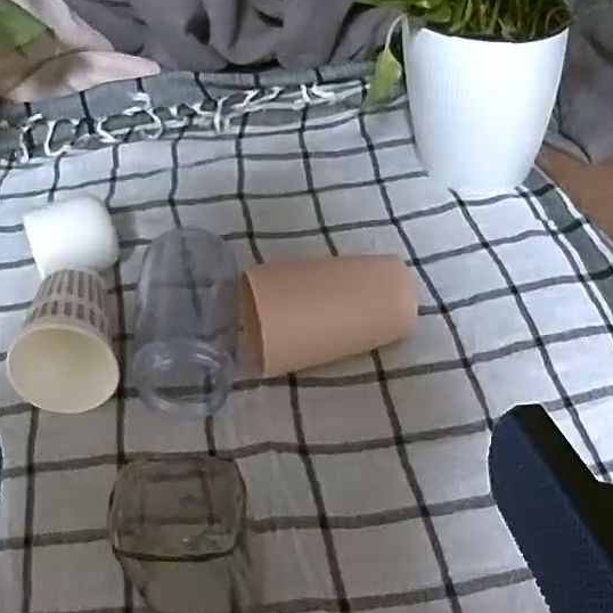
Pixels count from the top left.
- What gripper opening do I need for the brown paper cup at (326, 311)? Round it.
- About 7 centimetres.
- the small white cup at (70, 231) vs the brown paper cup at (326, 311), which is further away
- The small white cup.
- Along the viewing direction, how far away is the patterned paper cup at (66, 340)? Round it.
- About 42 centimetres.
